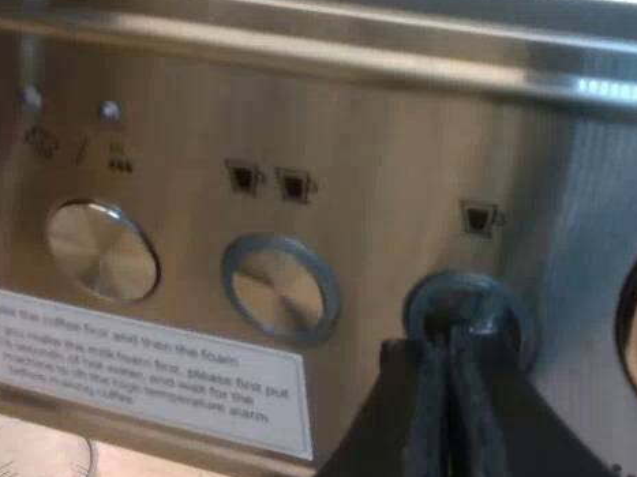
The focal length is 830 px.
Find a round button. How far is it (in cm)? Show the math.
Location: (101, 248)
Opposite edges: (57, 212), (151, 289)
Size in pixels = sqrt((151 - 57)**2 + (289 - 212)**2) = 122 px
Physical size ~ 1.9 cm
Depth = focal length * physical size / size in pixels = 830 * 1.9 / 122 = 12.9 cm
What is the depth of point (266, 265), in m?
0.125
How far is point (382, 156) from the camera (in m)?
0.109
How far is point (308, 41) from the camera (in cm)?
10.4
